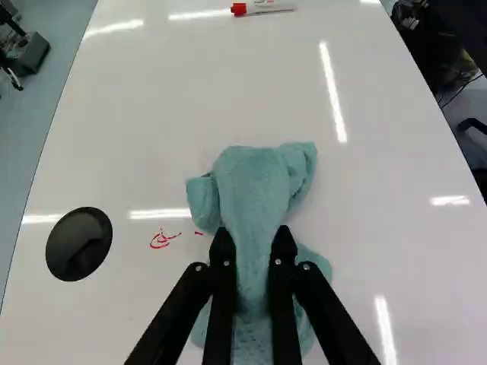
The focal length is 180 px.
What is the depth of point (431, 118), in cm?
25.1
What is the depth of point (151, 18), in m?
0.35
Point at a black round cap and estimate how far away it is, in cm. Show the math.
Location: (78, 243)
Endpoints: (50, 271), (106, 215)
Apparent span = √((106 - 50)² + (271 - 215)²) = 79 px
True span ≈ 9.1 cm
Distance = focal length · true span / apparent span = 180 · 9.1 / 79 = 20.7 cm
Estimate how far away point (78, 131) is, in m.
0.28
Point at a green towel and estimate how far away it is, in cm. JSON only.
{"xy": [259, 186], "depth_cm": 12.8}
